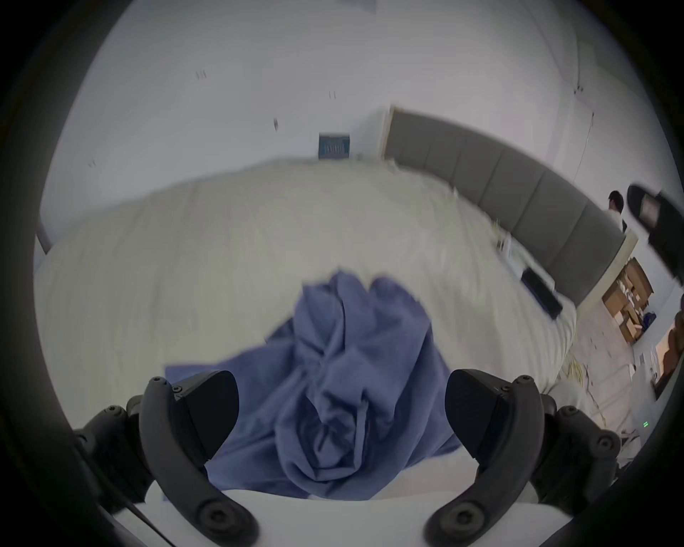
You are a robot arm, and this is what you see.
| camera-to-point (314, 165) distance | 96.0 cm |
| point (455, 422) vs point (280, 124) farther | Point (280, 124) |
| lens-to-point (327, 99) distance | 75.0 cm |
| point (470, 363) depth estimate | 27.7 cm |
| distance from camera to point (198, 168) | 69.8 cm |
| estimated depth of point (207, 168) | 72.5 cm |
